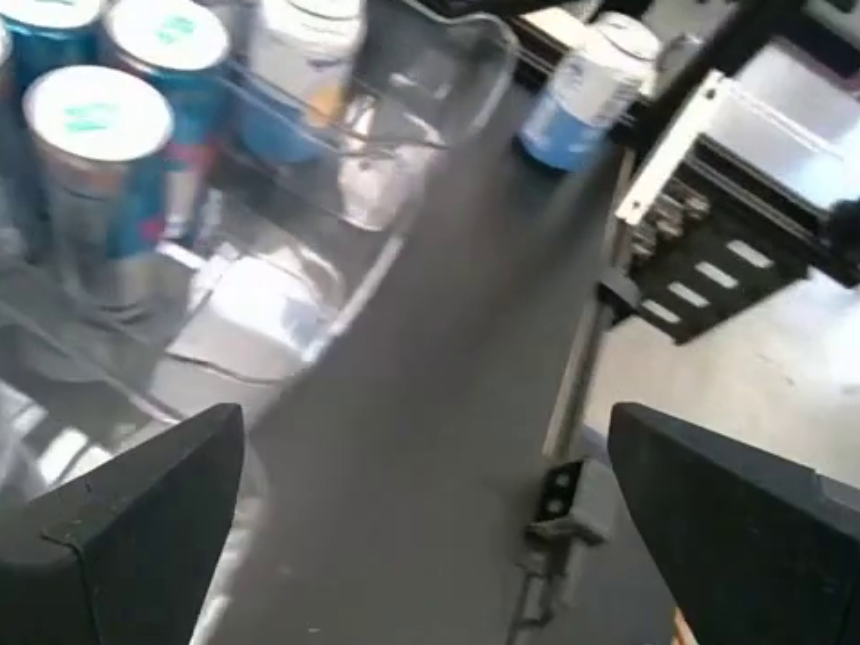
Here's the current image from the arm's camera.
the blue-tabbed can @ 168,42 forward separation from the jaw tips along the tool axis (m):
0.203
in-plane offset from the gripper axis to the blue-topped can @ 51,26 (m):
left: 0.150, up: 0.094
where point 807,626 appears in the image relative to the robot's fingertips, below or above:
below
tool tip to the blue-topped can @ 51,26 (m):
0.256
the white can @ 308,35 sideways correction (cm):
left: 4.9
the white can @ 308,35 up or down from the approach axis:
up
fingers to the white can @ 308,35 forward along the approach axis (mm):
294
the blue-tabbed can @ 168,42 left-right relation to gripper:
left
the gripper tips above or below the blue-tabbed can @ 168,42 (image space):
below
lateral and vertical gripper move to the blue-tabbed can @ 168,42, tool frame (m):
left: 0.105, up: 0.089
